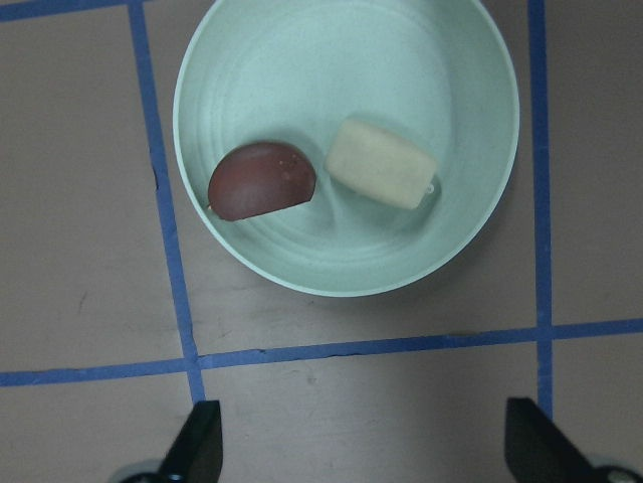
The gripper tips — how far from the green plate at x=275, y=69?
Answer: ~8.2 in
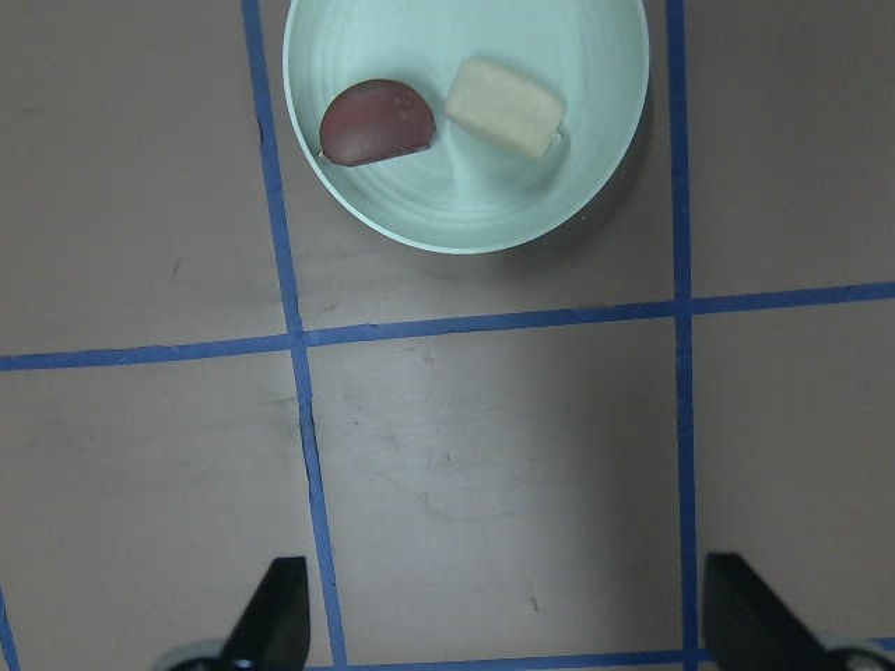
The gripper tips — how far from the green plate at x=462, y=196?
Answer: ~10.4 in
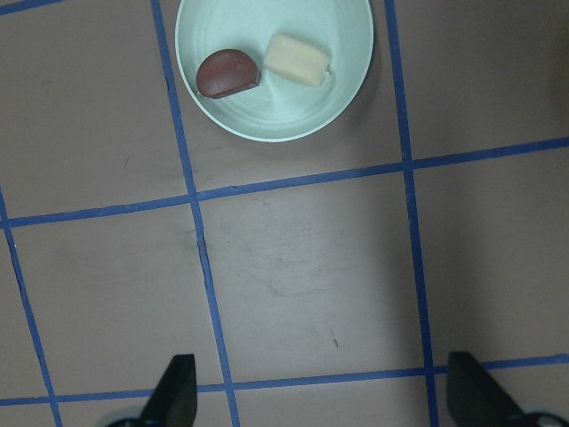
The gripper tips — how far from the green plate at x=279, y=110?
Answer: ~12.9 in
